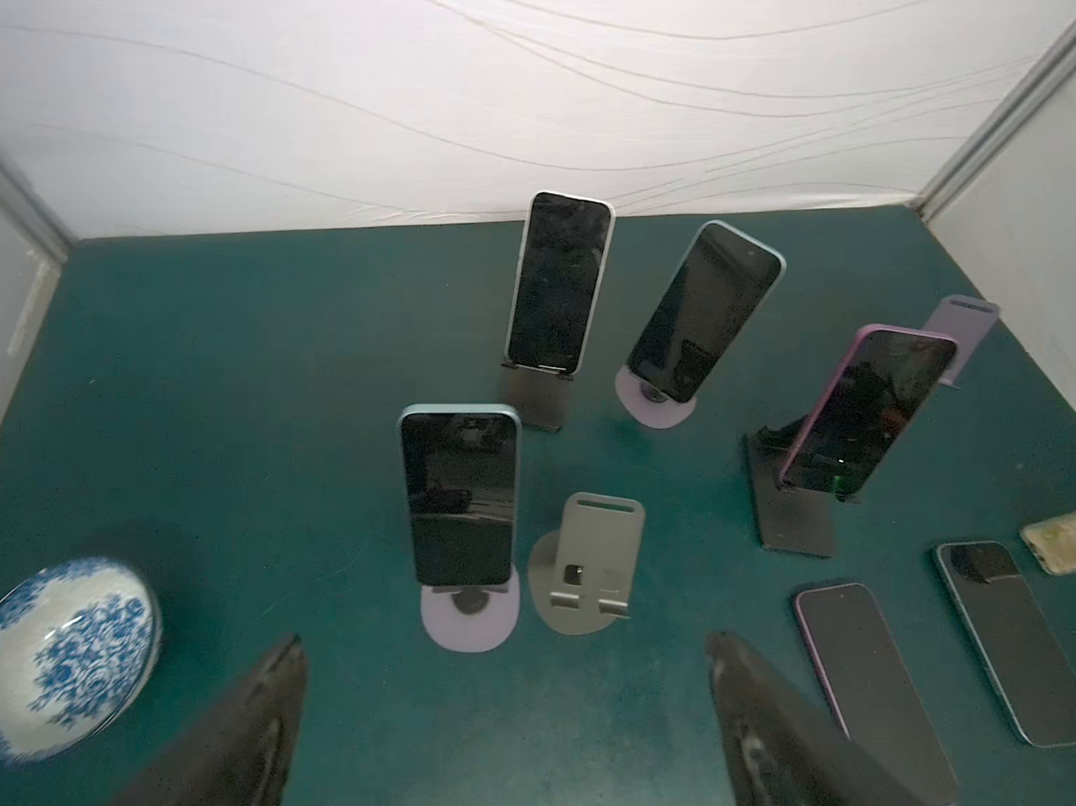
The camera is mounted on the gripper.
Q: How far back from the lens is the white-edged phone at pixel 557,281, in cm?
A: It's about 41.1 cm away.
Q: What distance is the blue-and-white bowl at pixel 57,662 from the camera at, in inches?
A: Depth: 13.6 in.
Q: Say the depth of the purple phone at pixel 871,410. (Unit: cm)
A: The depth is 36.4 cm.
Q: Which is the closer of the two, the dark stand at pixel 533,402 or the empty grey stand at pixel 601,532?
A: I'd say the empty grey stand.
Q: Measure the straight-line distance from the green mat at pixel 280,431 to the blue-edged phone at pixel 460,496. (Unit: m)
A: Somewhere around 0.256 m.
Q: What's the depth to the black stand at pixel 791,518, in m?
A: Approximately 0.441 m.
